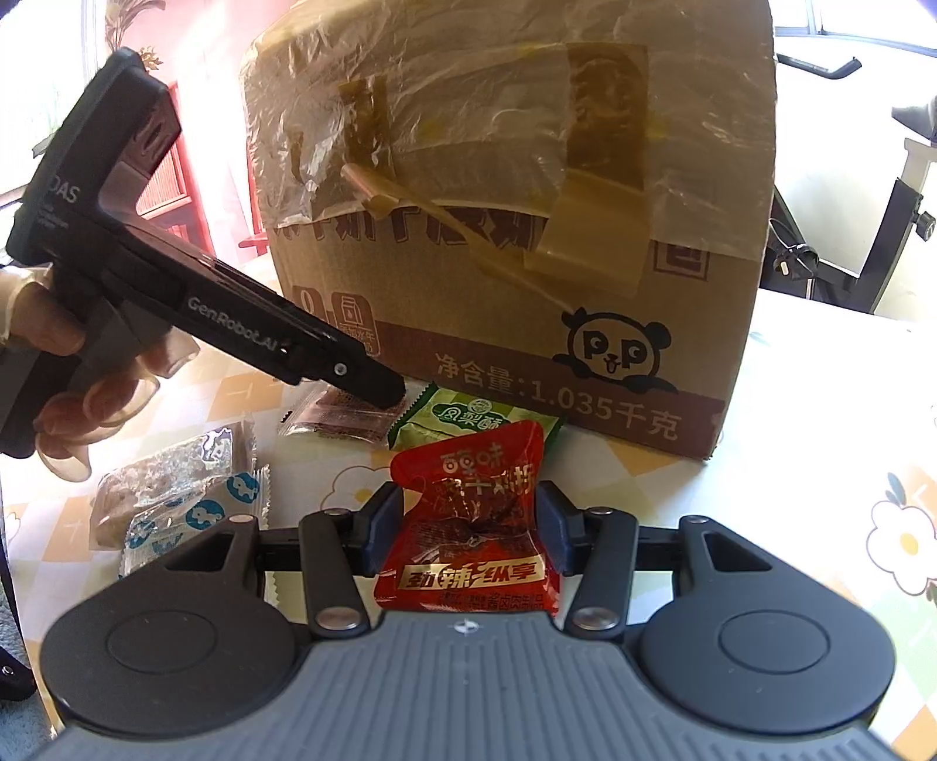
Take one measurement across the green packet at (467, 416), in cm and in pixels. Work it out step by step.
Actual span ≈ 7.4 cm
Edges: (400, 417), (552, 416)
Span in pixels = sqrt((552 - 400)^2 + (417 - 416)^2) = 152 px
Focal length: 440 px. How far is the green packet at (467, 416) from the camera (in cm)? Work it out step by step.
Distance from the camera = focal length * actual span / span in pixels = 440 * 7.4 / 152 = 21.4 cm
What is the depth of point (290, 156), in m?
0.214
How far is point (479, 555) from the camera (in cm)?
12.6
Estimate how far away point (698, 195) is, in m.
0.123
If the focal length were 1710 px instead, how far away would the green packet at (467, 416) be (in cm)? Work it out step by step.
Distance from the camera = focal length * actual span / span in pixels = 1710 * 7.4 / 152 = 83.2 cm
